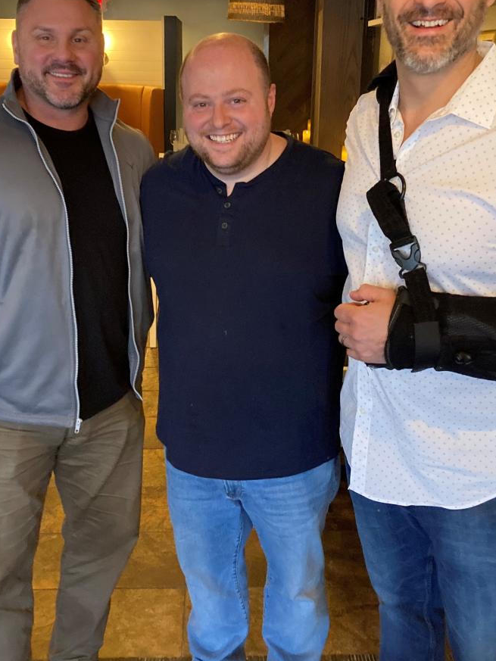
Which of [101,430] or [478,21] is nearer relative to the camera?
[478,21]

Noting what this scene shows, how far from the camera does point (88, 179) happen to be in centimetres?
176

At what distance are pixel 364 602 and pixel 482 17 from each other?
191 centimetres

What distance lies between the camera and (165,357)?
1.77 m

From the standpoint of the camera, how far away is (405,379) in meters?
1.42

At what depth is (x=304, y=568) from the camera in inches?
72.1

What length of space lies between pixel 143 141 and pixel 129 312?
439 mm

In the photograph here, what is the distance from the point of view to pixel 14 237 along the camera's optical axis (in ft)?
5.39

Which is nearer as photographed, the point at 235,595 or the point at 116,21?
the point at 235,595

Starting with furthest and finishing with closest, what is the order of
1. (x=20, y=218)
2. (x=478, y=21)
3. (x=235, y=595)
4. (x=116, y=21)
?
1. (x=116, y=21)
2. (x=235, y=595)
3. (x=20, y=218)
4. (x=478, y=21)

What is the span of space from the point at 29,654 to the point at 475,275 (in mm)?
1412

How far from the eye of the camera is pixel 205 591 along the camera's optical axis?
1.92 meters

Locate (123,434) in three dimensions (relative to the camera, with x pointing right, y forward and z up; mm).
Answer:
(-317, 1931, -262)

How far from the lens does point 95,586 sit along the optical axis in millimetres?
2010

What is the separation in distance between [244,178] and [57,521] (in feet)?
6.21

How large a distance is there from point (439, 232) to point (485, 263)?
95mm

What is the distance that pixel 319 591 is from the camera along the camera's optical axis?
1889 mm

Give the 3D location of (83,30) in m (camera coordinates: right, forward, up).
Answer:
(-0.39, 1.76, 0.71)

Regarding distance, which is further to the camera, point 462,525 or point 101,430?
point 101,430

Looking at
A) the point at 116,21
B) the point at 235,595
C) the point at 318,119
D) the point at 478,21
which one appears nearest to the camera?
the point at 478,21

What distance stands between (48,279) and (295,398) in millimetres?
613

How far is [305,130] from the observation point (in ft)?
21.7

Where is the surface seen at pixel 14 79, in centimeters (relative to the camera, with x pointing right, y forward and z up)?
(-55, 177, 60)
